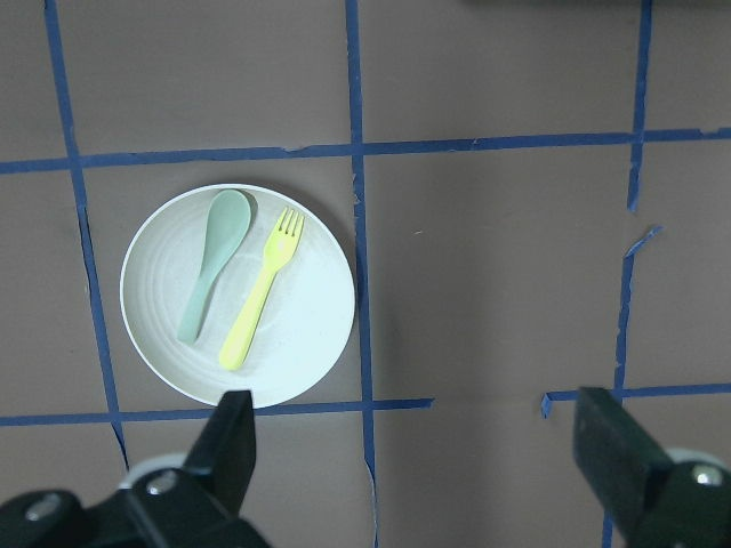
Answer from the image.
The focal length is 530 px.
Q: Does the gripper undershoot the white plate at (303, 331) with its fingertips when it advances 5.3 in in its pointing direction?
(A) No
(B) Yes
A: (B)
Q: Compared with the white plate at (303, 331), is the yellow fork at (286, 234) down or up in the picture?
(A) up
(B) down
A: (A)
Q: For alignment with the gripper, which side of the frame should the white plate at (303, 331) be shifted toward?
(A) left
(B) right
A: (B)
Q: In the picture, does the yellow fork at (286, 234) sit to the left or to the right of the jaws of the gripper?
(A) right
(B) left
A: (B)
